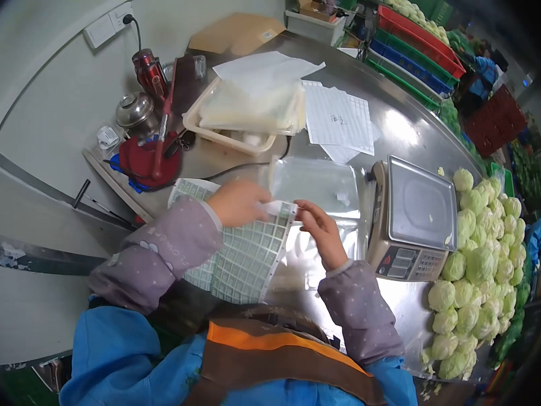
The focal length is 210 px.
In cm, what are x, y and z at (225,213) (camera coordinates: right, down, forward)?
(-6.8, 1.5, 30.9)

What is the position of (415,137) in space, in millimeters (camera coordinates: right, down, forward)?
(647, -279, 719)

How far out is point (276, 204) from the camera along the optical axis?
1.152 ft

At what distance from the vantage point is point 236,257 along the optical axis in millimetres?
419

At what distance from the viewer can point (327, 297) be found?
31.8 cm

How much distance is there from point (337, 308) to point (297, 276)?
201mm

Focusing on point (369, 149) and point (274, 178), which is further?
point (369, 149)

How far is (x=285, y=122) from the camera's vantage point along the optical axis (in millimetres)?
498

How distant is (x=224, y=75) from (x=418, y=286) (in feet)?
3.105

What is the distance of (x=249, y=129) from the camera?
51.9 cm

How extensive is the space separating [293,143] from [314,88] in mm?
298

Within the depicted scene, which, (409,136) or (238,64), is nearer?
(238,64)

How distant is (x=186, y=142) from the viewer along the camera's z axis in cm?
58.4

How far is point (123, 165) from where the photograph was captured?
0.509m

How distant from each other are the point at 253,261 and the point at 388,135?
2.270ft

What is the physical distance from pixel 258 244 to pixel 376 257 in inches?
12.65

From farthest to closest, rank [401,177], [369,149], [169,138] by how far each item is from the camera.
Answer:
[369,149]
[169,138]
[401,177]

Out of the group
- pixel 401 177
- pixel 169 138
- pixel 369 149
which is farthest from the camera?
pixel 369 149

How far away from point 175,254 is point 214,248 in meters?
0.053

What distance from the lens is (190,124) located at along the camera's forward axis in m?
0.529

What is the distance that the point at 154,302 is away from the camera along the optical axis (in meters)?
0.248

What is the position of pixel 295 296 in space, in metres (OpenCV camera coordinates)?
(0.066, 0.237, 0.488)

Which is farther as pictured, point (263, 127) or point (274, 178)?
point (274, 178)
